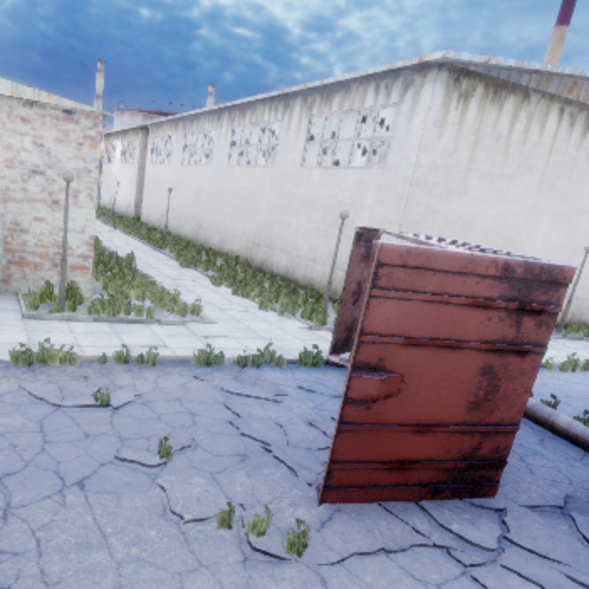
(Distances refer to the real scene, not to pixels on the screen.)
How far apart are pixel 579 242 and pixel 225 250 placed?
53.9 ft

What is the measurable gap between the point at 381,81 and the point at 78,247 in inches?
475

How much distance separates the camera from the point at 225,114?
105 feet

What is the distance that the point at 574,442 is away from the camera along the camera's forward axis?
10198mm

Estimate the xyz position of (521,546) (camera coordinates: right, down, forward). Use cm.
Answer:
(255, 292, 635)

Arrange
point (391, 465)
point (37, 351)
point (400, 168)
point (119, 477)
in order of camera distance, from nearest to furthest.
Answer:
point (119, 477) → point (391, 465) → point (37, 351) → point (400, 168)

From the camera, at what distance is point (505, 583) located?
559cm

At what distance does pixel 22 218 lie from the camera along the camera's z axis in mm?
14090

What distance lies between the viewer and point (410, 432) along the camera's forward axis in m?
6.59

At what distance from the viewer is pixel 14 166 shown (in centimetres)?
1377

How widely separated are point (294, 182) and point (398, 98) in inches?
253

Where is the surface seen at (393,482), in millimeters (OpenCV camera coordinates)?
(1191, 2346, 6678)

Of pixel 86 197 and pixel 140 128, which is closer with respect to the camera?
pixel 86 197

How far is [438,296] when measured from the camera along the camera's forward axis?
6256 mm

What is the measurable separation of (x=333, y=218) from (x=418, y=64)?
19.1ft

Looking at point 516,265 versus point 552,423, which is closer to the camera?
point 516,265

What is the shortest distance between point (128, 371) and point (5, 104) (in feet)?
27.6

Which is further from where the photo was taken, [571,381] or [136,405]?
[571,381]

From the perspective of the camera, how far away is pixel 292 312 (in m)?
17.5

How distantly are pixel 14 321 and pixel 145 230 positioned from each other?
27607mm

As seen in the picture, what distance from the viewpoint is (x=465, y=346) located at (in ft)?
21.6

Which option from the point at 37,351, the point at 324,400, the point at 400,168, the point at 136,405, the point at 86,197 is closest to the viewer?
the point at 136,405

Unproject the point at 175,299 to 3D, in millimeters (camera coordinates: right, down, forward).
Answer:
(-3408, 170, 14931)
